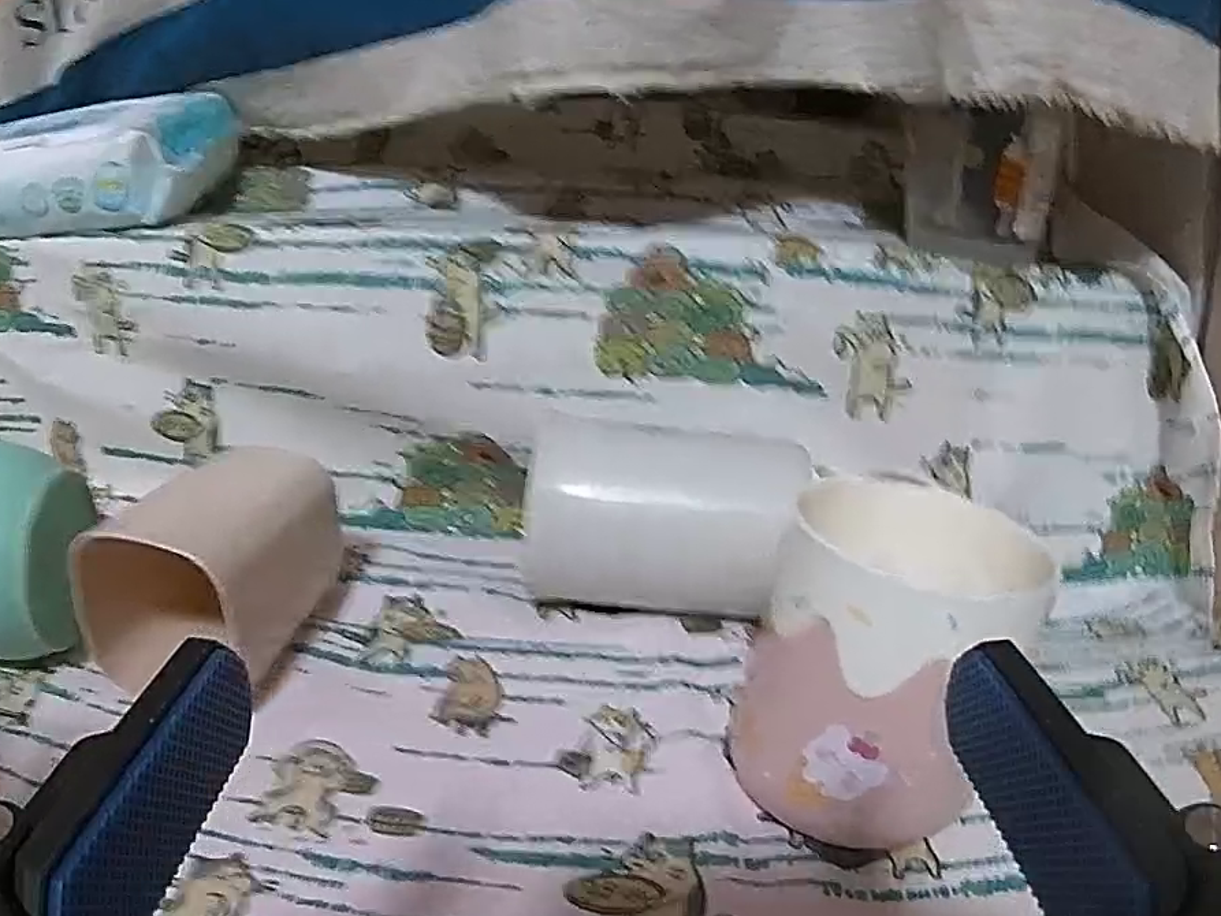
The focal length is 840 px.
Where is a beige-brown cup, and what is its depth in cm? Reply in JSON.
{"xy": [231, 551], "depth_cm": 26.6}
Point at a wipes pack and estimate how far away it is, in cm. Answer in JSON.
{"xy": [133, 162], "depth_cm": 36.7}
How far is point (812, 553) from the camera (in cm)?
21.0
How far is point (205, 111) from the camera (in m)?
0.431
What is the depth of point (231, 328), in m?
0.384
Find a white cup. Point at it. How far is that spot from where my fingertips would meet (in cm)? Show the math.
Where the fingertips would meet: pixel (607, 634), depth ≈ 12.9 cm
White cup: pixel (635, 514), depth ≈ 31.9 cm
Forward = object depth - fingertip depth = 31.9 - 12.9 = 19.0 cm
Right of the fingertips ≈ 1.2 cm
Down from the fingertips ≈ 0.6 cm
Total distance = sqrt(forward^2 + right^2 + down^2) = sqrt(19.0^2 + 1.2^2 + 0.6^2) = 19.0 cm
